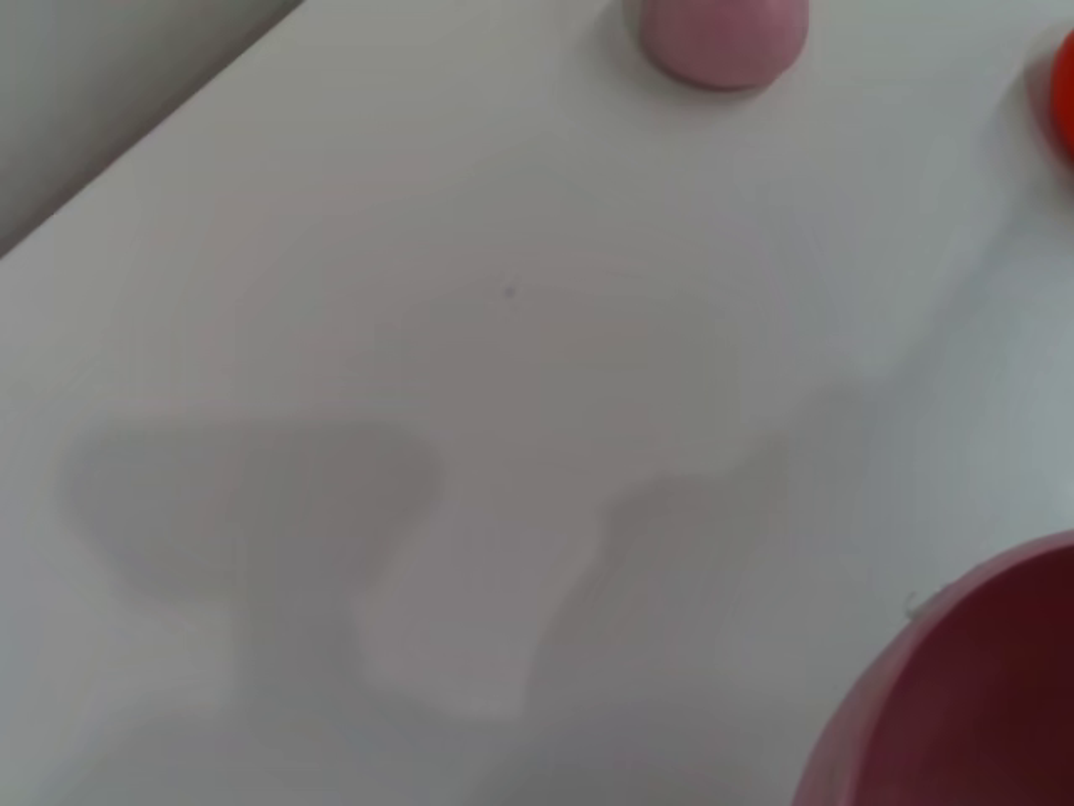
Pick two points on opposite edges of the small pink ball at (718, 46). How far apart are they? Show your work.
Actual span ≈ 5.9 cm
Edge pixels: (640, 46), (802, 46)
Apparent span = 802 - 640 = 162 px
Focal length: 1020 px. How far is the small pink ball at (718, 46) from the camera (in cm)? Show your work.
Distance = focal length * actual span / apparent span = 1020 * 5.9 / 162 = 37.1 cm
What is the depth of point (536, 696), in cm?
29.6
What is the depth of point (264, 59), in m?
0.378
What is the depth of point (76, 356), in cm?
32.7
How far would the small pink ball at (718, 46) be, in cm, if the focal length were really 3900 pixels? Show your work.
Distance = focal length * actual span / apparent span = 3900 * 5.9 / 162 = 142.0 cm
